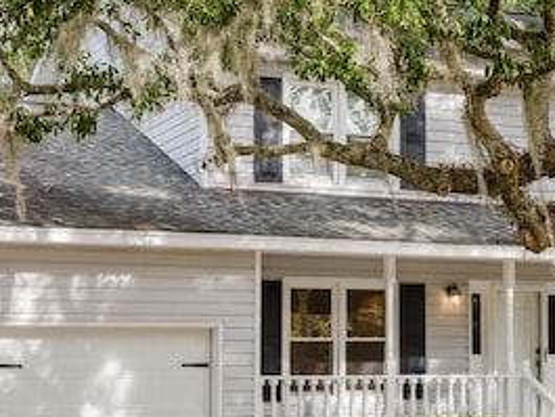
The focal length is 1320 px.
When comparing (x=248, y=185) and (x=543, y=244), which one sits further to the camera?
(x=248, y=185)

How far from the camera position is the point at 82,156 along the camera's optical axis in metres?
15.6

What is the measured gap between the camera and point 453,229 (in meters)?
15.5

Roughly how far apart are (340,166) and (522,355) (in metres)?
3.37

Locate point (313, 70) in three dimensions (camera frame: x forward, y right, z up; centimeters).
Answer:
(1180, 32, 124)

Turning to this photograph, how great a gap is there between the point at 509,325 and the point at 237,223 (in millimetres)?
3397

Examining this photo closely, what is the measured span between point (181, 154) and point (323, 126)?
68.7 inches

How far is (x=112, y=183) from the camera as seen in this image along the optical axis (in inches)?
576

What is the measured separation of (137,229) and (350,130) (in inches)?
153

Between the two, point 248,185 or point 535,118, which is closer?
point 535,118

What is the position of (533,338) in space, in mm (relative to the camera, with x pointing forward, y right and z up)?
(16731, 3228, -1643)

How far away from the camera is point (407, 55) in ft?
37.0

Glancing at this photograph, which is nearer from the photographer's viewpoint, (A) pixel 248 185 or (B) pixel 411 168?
(B) pixel 411 168

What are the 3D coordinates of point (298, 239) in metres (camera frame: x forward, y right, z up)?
(13.71, 0.22, -0.33)

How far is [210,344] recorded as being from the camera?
45.6ft

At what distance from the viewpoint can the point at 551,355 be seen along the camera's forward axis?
16688mm

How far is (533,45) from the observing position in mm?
11264

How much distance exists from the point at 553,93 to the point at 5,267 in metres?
7.78

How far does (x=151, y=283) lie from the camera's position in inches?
531

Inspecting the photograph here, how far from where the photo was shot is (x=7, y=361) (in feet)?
42.4

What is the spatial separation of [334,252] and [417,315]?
232 centimetres
